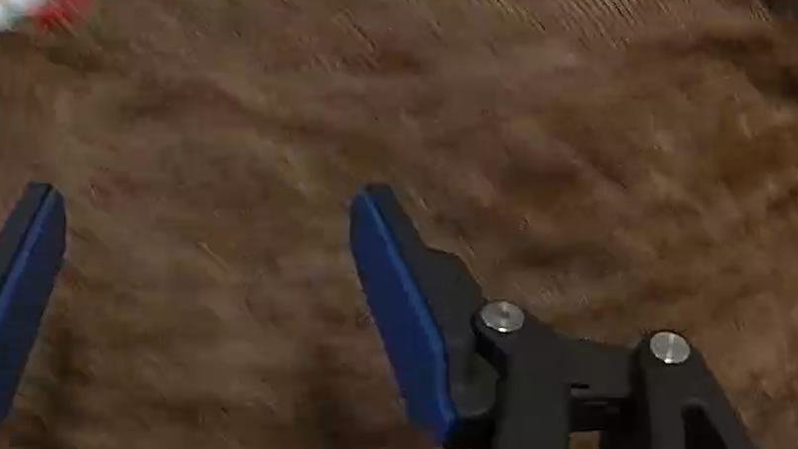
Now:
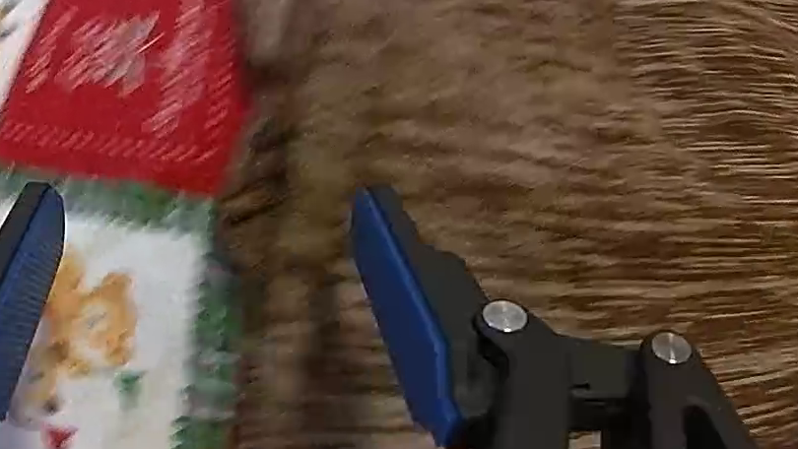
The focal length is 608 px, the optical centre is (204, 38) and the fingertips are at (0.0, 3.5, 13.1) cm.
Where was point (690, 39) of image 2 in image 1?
[482, 160]
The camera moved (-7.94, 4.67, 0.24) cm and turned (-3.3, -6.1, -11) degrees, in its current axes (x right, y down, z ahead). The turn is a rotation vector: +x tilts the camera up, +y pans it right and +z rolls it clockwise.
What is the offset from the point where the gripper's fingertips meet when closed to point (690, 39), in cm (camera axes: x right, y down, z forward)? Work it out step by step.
In image 1: (482, 160)
Lens distortion: too large to triangulate
Depth by eye: about 17.4 cm
Right of the camera: about 18.2 cm
Down from the camera: about 0.1 cm
Offset = (right, down, depth) - fingertips = (18.2, 0.1, 17.4) - (0.0, 3.5, 13.1) = (18.2, -3.4, 4.3) cm
Between the fingers? no
